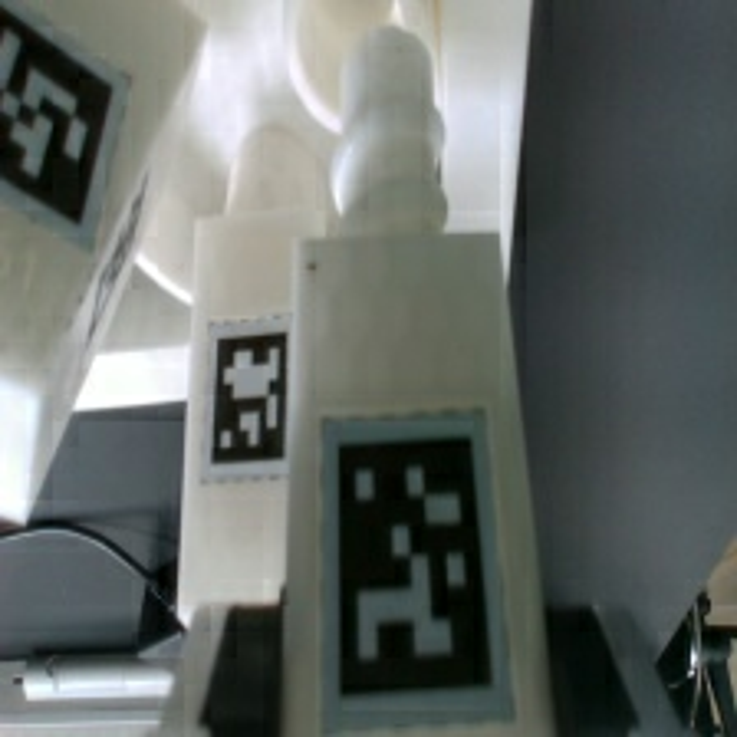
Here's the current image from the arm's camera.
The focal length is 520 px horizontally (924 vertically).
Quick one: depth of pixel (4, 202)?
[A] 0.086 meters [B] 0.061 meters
[A]
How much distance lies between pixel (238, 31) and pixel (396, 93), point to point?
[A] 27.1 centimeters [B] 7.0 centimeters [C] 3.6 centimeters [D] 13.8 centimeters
[B]
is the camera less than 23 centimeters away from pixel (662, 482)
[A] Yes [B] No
[B]
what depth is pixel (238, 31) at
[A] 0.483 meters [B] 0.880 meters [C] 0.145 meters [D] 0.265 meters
[C]
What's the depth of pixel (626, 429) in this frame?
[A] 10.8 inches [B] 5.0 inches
[A]
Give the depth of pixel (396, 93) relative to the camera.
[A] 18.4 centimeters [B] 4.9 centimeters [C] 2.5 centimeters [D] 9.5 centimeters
[D]
